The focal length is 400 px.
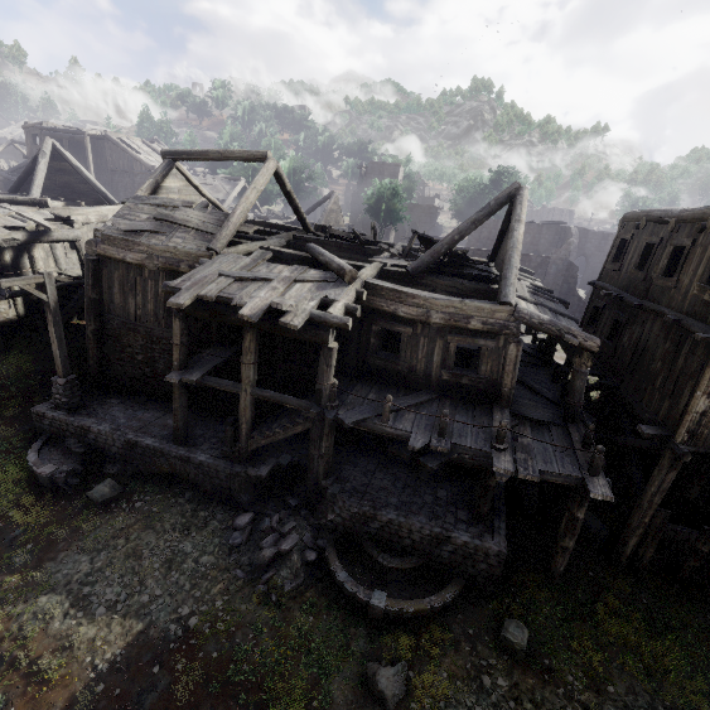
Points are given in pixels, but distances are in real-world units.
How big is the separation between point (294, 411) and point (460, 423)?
4898 mm

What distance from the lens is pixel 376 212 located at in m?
47.2

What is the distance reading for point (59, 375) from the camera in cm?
1394

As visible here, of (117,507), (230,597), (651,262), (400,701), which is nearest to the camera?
(400,701)

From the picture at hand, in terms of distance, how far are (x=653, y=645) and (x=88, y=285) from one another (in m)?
19.7

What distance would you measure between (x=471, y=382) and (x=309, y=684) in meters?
8.58

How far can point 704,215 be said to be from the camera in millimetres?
11199

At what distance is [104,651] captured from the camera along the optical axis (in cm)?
901

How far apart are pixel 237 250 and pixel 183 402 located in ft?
18.0

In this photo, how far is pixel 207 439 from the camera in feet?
44.4

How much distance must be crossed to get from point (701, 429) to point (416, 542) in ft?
25.3

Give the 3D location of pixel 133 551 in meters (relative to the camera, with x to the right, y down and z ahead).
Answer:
(-6.18, 5.49, 11.06)

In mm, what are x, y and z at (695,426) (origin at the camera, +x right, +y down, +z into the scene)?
(8456, 1795, 9907)

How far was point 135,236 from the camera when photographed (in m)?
14.0

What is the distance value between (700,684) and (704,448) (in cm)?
532

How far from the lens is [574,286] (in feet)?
99.3

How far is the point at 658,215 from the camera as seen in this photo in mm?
13859

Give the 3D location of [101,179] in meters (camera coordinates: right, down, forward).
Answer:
(-24.81, -17.10, 40.38)

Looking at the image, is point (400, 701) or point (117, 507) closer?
point (400, 701)

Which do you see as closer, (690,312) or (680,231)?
(690,312)

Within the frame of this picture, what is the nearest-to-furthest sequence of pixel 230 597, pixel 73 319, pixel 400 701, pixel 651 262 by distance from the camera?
pixel 400 701 → pixel 230 597 → pixel 651 262 → pixel 73 319

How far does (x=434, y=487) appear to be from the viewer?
40.4 feet
